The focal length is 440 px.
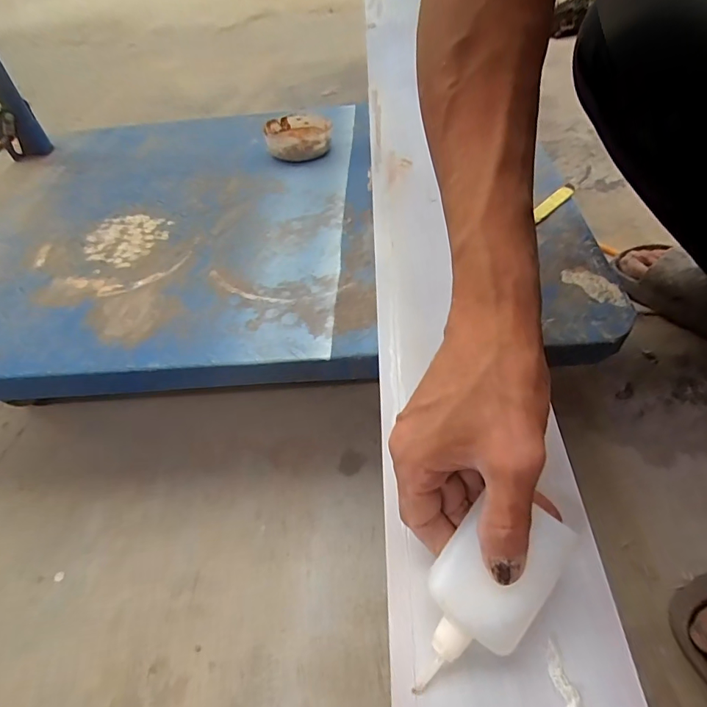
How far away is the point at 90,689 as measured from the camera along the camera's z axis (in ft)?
1.31

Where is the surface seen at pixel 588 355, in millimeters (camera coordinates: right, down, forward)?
(220, 2, 416)

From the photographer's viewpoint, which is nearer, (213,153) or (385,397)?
(385,397)

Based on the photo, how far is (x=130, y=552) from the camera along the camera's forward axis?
468mm

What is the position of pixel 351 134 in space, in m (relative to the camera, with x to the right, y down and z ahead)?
(-0.003, -0.353, 0.717)

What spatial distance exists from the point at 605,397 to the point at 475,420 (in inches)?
17.00

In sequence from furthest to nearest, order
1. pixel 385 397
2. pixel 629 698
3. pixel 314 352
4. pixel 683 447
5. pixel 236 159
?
pixel 236 159, pixel 683 447, pixel 314 352, pixel 385 397, pixel 629 698

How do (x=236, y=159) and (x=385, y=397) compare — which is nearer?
(x=385, y=397)

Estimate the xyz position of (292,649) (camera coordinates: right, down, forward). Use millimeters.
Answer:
(-55, 271, 406)

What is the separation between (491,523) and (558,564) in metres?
0.05

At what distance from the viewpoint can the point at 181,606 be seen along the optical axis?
438 mm

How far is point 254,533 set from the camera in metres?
0.47

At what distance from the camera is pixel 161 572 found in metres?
0.46

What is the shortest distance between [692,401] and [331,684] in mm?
506

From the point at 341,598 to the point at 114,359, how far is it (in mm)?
323

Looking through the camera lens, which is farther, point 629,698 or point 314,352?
point 314,352

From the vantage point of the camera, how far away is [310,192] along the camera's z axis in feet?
1.96

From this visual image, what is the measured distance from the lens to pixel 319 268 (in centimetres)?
50.2

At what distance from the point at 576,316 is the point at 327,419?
305 millimetres

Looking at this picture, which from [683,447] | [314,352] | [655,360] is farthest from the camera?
[655,360]

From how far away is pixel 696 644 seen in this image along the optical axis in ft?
1.22

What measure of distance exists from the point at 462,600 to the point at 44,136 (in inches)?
34.28

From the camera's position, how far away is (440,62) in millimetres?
234
